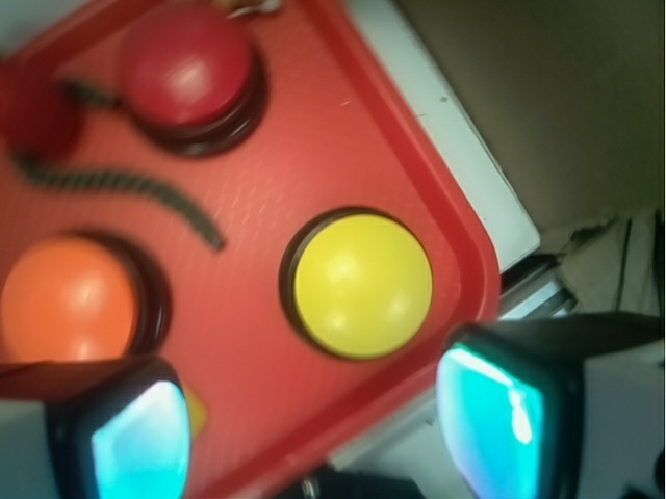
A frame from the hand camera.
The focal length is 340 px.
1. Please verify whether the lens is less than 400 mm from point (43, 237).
Yes.
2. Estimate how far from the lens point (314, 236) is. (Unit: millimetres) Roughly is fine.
About 172 mm.
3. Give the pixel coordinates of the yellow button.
(361, 286)
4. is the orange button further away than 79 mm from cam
Yes.
